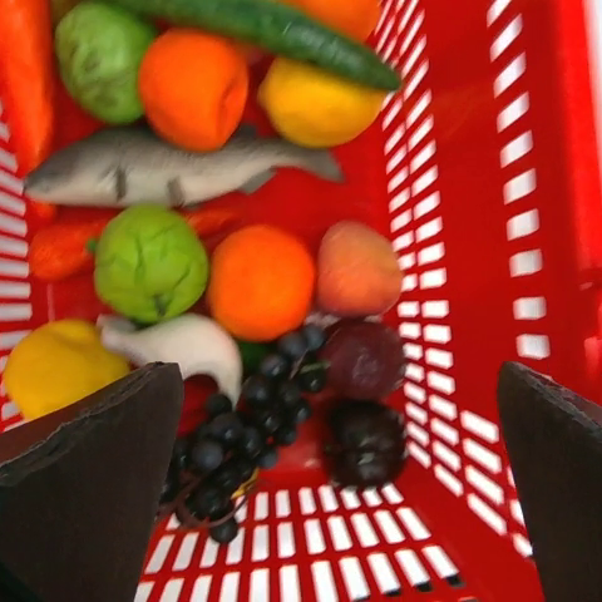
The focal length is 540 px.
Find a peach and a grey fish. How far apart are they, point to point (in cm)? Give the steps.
Peach: pixel (360, 275), depth ≈ 34.7 cm
Grey fish: pixel (123, 168), depth ≈ 34.9 cm
Gap in the image plane ≈ 16.8 cm
Depth gap = 34.9 - 34.7 = 0.2 cm
Total distance = √(gap in the image plane² + depth gap²) = √(16.8² + 0.2²) = 16.8 cm
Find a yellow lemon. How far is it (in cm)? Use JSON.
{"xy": [60, 366], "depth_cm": 31.8}
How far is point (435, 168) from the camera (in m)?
0.305
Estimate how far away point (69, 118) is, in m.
0.372
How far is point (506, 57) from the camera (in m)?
0.221
